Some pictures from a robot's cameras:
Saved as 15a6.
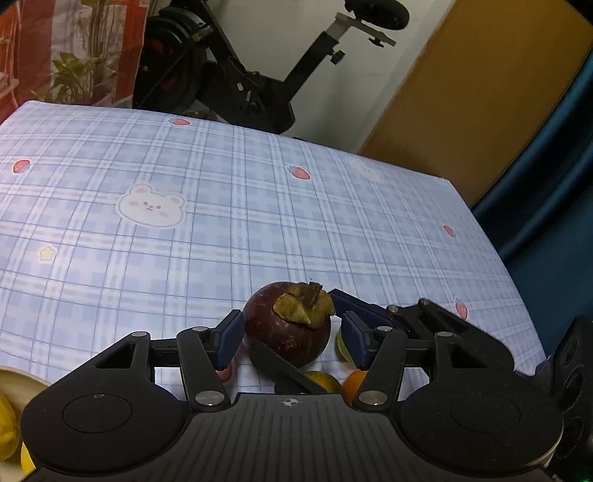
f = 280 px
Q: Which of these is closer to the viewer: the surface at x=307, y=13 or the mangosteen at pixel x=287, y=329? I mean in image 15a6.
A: mangosteen at pixel x=287, y=329
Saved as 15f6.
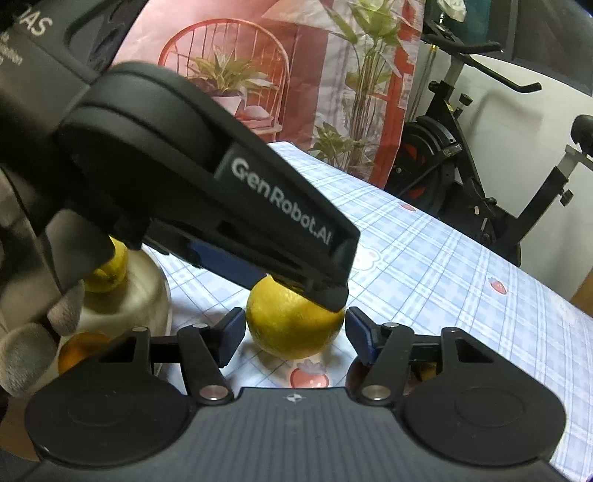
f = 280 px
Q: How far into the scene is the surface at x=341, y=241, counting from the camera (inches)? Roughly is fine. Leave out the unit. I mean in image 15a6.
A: 11
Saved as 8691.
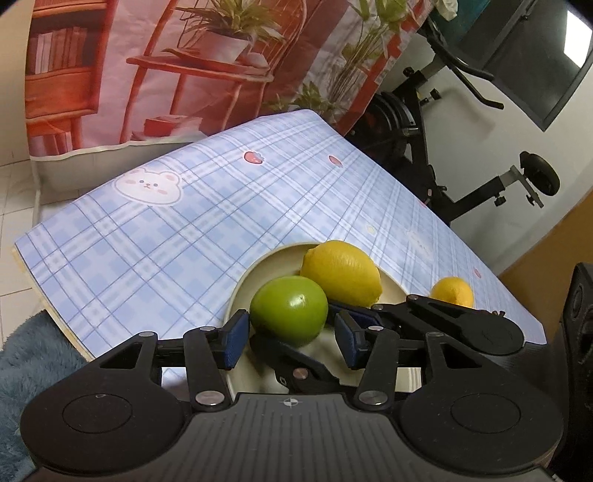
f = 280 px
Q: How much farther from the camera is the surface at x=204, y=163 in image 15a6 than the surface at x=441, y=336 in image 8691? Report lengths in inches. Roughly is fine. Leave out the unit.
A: 8
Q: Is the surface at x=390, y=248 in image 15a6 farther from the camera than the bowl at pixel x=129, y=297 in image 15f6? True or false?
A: true
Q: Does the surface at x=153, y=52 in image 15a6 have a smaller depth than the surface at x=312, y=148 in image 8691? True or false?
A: false
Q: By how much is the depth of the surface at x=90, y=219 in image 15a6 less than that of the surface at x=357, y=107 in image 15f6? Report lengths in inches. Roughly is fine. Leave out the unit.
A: 27
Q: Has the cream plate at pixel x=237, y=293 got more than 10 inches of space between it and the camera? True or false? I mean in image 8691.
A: false
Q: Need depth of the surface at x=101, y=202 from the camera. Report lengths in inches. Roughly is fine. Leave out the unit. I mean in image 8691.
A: 7
